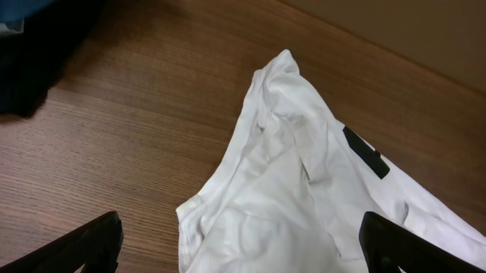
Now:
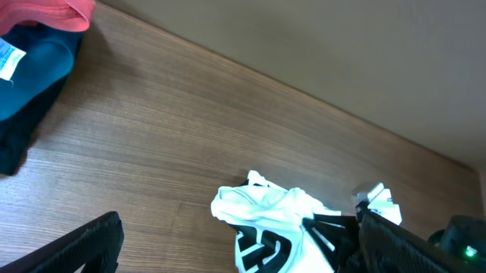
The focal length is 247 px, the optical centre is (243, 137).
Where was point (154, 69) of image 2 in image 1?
[203, 11]
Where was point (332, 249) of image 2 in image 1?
out of view
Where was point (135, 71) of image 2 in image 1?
[181, 11]
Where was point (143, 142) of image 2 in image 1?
[189, 92]
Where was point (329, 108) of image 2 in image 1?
[423, 71]
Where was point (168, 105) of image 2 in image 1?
[220, 51]
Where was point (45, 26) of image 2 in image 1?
out of view
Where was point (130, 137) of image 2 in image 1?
[172, 85]
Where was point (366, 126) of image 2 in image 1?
[476, 96]
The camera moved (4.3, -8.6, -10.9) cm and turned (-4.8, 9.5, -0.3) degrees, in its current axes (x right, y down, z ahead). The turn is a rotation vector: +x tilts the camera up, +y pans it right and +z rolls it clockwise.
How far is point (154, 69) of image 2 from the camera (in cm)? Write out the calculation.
Match in image 1: (203, 11)
Lens distortion: small
Corrected for the turn = (203, 11) rotated by (4.8, -9.5, 0.3) degrees = (157, -23)
Parallax in y = -23 − 69 = -92 px
Pixels from centre = -23 − 137 = -160 px
Depth = (focal length × move down − pixels from centre × move ahead) / parallax = (247 × (-8.6) − (-160) × (-10.9)) / (-92) = (-2124.2 − 1744) / (-92) = -3868.2 / (-92) = 42.0 cm
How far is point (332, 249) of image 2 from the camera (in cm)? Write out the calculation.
Match in image 1: out of view, so can't triangulate
Depth ≈ 32.3 cm
